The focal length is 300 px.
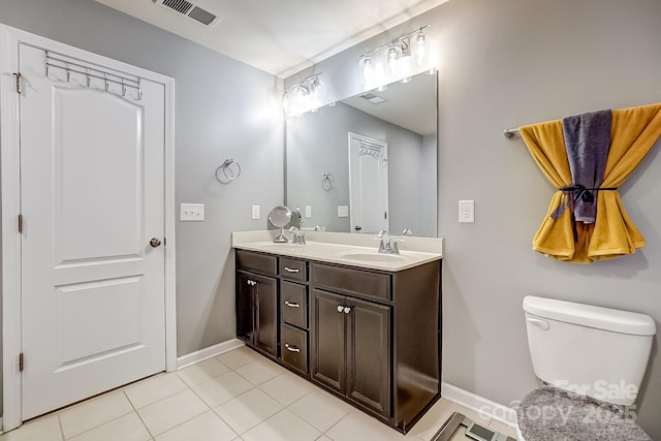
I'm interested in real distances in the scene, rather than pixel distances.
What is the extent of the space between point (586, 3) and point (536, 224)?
1.02 m

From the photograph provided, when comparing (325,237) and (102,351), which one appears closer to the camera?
(102,351)

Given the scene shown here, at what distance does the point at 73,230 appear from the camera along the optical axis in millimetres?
1740

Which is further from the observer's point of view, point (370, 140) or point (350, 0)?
point (370, 140)

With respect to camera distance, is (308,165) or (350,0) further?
(308,165)

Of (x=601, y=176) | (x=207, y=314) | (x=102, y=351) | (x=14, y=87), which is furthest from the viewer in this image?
(x=207, y=314)

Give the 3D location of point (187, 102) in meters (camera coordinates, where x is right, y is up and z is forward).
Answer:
(-1.05, 0.87, 2.20)

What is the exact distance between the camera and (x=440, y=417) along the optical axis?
1637mm

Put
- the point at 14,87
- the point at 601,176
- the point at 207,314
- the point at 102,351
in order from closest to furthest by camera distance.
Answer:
the point at 601,176, the point at 14,87, the point at 102,351, the point at 207,314

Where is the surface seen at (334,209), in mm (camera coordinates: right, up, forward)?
(30, 95, 2510)

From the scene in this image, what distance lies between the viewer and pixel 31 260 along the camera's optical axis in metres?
1.61

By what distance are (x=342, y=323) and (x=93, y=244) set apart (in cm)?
157

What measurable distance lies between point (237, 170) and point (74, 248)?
3.87 feet

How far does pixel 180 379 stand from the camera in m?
2.03

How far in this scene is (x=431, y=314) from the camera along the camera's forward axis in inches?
68.6

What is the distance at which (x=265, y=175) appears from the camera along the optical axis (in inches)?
107

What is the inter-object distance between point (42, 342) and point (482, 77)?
282 centimetres

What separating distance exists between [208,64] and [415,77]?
1568 millimetres

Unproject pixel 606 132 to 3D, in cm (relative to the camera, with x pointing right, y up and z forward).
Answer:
(116, 37, 125)

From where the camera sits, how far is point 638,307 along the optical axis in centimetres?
126

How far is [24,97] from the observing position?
158 centimetres

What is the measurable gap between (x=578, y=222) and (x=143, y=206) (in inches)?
96.4

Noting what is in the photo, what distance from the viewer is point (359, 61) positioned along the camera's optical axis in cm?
218
